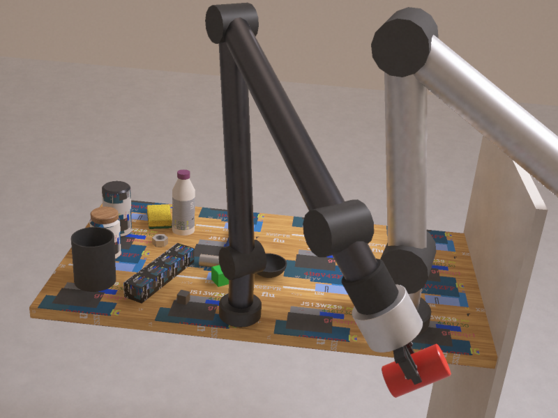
1. Between the mug near (93,260) and the can near (119,202), how far is it in m?
approx. 0.23 meters
2. distance camera the bowl near (273,266)
Use m.
approx. 1.67 meters
3. what's the real distance the nut near (160,240) to the surface at (74,265)
Use m.
approx. 0.24 meters
4. How far back from the lens is the nut near (160,240) in m?
approx. 1.72 meters
